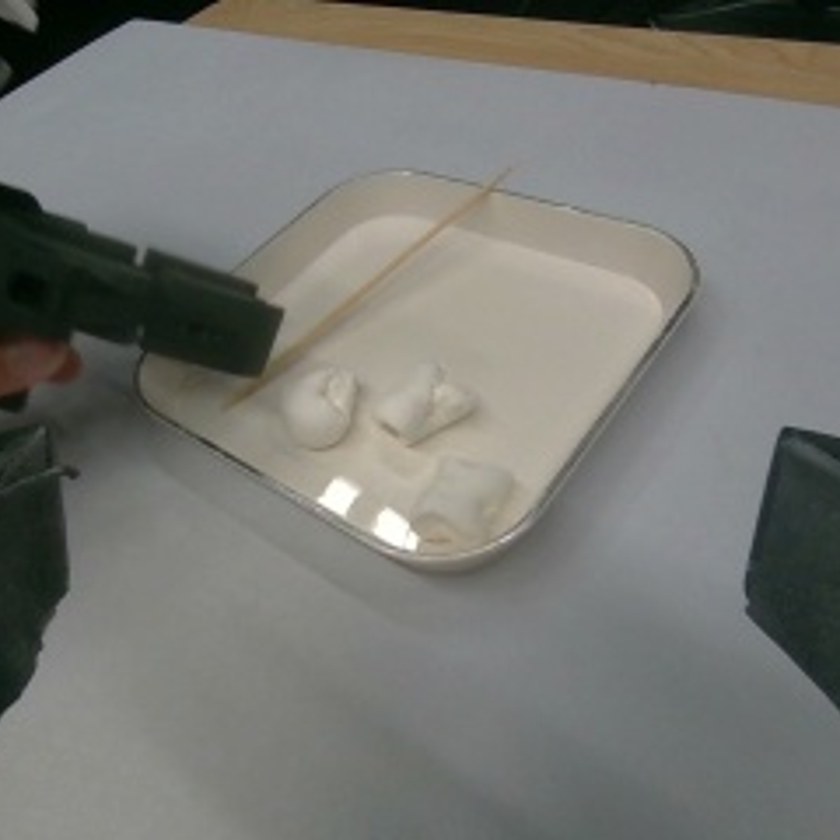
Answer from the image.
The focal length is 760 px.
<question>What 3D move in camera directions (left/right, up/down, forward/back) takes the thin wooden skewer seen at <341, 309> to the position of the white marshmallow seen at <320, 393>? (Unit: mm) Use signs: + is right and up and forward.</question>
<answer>(-7, -33, -47)</answer>
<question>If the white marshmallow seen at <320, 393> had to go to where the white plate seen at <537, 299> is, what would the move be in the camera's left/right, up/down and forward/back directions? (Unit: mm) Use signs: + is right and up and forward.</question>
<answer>(+76, +34, +27)</answer>
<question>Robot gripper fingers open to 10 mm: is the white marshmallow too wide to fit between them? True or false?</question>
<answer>true</answer>
